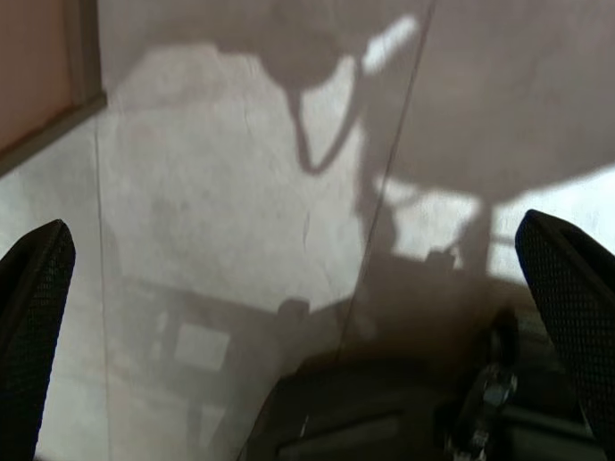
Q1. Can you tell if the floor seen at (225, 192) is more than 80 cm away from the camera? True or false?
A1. False

